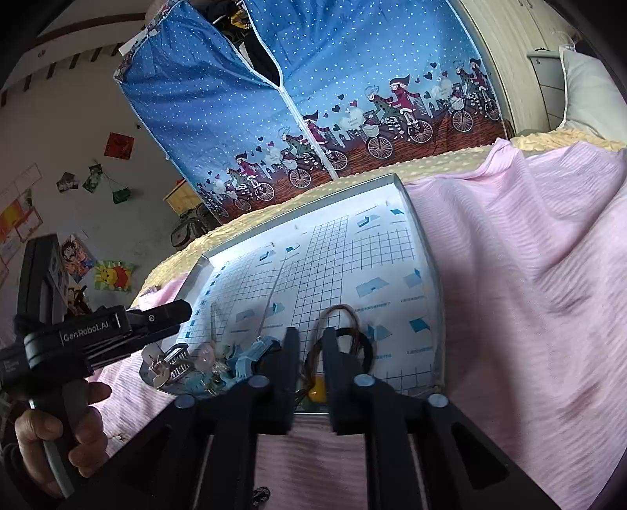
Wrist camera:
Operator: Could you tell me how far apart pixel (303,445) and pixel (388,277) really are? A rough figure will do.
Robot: 0.15 m
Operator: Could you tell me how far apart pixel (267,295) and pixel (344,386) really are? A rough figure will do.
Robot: 0.20 m
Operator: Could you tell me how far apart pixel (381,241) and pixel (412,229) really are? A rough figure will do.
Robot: 0.03 m
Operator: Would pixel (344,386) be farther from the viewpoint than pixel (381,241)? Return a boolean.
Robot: false
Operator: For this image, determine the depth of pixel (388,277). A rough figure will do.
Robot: 0.20 m
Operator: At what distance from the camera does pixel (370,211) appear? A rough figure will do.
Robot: 0.28 m
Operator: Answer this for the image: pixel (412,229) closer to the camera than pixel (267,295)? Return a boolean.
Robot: true
